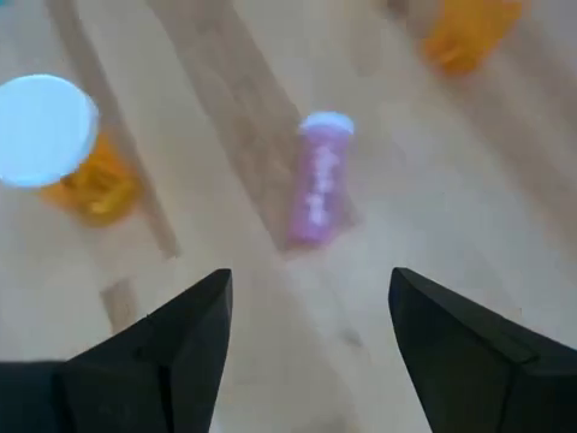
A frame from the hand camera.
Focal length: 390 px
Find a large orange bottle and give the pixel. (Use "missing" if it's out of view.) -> x=69, y=158
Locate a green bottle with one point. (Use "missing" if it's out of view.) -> missing
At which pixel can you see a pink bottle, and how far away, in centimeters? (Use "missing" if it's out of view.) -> x=319, y=181, 21.0cm
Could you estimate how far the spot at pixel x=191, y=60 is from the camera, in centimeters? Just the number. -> 23.0
